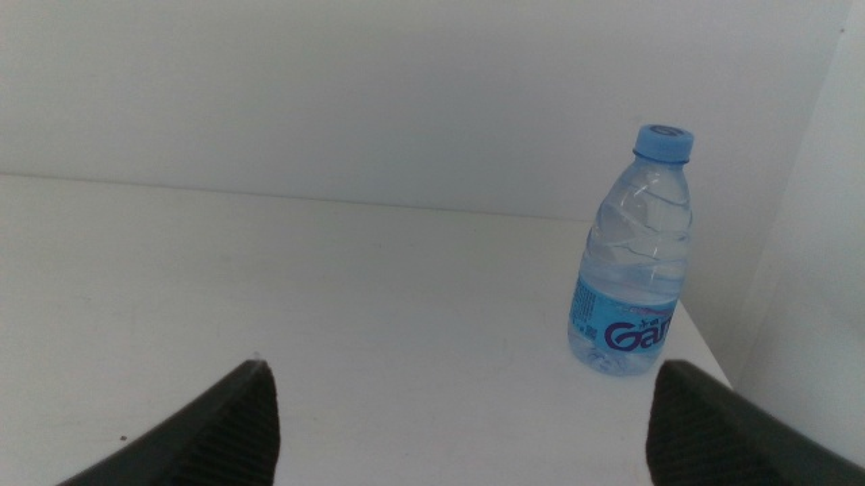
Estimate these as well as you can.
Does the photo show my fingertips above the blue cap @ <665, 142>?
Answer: no
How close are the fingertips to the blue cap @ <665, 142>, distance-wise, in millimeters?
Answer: 270 millimeters
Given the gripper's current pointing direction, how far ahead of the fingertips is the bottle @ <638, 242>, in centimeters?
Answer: 24.7 centimeters
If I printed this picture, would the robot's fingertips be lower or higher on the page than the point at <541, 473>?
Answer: higher
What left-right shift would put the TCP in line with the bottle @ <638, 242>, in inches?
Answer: 4.6 inches to the right
